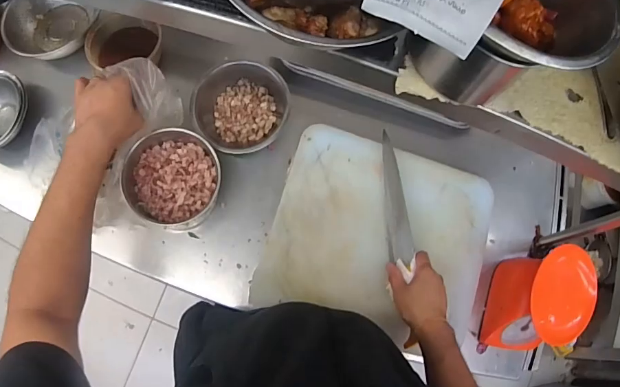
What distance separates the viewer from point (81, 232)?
1.431 ft

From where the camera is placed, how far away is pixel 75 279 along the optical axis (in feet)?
1.38

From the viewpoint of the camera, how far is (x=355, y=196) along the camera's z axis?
734mm

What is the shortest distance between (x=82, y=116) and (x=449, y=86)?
441 mm

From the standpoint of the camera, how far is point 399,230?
2.349ft

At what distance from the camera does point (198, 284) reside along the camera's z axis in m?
0.69

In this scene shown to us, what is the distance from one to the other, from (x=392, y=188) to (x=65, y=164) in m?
0.52

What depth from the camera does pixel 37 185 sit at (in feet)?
1.89

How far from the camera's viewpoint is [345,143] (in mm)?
751

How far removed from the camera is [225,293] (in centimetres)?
69.0

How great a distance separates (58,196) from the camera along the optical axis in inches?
16.48

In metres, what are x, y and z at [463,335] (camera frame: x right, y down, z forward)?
(0.293, 0.268, 0.728)

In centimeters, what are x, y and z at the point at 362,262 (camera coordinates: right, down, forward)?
(9.0, 11.6, 70.5)

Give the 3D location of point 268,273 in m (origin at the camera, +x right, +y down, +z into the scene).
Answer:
(-0.066, 0.133, 0.694)
